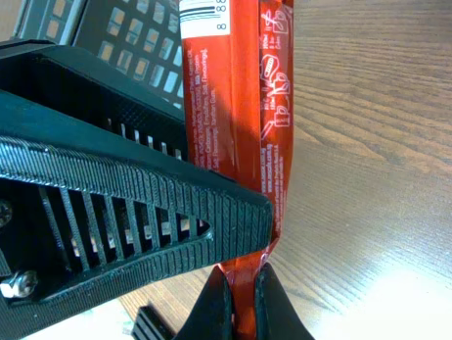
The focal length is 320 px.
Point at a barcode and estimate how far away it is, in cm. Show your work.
Location: (211, 24)
Edge pixels: (180, 19), (229, 19)
Span in the image = 229 - 180 = 49 px
Physical span ≈ 1.2 cm
Depth = focal length * physical span / span in the image = 320 * 1.2 / 49 = 7.8 cm
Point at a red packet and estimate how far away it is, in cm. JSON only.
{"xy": [237, 30], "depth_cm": 7.8}
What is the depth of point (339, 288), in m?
0.37
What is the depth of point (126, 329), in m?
0.66
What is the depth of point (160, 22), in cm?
37.5
